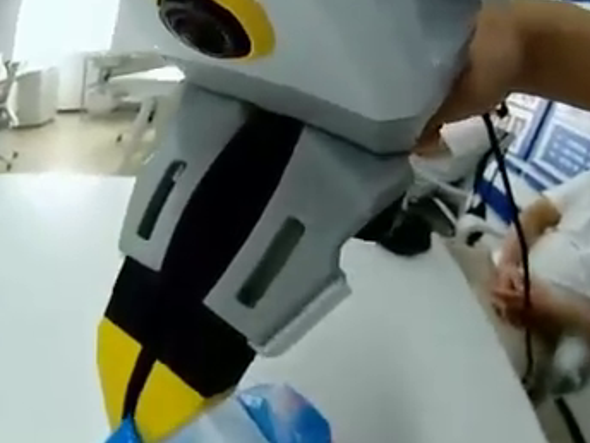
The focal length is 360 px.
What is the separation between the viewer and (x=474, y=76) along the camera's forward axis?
4.09 inches

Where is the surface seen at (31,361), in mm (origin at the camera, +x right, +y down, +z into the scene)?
(-177, 76, 180)

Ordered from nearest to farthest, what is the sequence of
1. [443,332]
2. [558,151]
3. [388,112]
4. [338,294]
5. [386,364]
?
[388,112], [338,294], [386,364], [443,332], [558,151]

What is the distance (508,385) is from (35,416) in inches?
13.80

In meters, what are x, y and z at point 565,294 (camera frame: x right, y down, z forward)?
(0.635, 0.131, 0.673)

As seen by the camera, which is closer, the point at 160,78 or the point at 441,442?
the point at 441,442

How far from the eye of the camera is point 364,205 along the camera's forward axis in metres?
0.092

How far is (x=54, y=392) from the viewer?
0.166 meters

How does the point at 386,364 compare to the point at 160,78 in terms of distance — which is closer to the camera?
the point at 386,364

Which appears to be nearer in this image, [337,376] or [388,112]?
[388,112]

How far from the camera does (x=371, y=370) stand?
0.767 feet

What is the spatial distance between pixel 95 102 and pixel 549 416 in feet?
16.015

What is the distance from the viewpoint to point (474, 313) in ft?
1.080

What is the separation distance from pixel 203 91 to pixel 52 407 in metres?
0.187

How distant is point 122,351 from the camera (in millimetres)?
102

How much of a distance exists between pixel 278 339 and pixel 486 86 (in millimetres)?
106

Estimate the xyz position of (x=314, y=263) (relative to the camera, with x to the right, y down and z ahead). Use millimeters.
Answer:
(5, 11, 92)

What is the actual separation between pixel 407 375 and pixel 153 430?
19.5 cm

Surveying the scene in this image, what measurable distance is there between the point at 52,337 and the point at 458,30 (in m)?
0.270

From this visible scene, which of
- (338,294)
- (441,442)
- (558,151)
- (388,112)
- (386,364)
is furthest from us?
(558,151)

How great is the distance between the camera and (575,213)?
77.5cm

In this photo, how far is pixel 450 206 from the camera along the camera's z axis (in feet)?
4.802

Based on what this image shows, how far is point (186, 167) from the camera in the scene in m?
0.110
